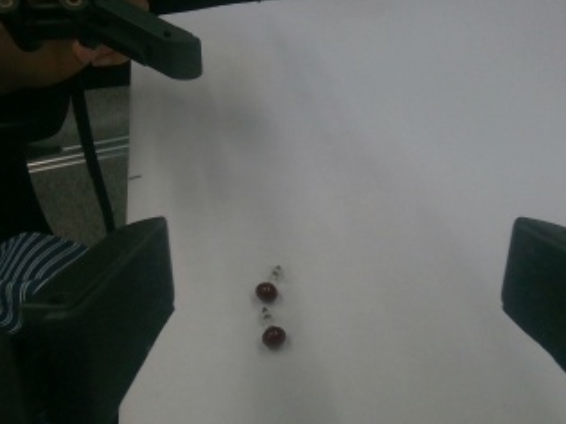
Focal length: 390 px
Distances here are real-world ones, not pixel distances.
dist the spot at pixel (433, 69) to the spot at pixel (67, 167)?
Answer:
Close to 45.8 inches.
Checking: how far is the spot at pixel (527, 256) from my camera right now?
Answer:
The spot at pixel (527, 256) sits about 3.3 inches away.
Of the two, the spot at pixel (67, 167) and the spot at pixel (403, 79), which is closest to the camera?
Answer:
It's the spot at pixel (403, 79).
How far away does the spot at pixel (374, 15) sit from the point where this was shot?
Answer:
Close to 14.4 inches.
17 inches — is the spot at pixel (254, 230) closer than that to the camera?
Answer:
Yes
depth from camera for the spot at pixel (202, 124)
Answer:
11.3 inches from the camera.
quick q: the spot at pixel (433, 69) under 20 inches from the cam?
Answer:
Yes
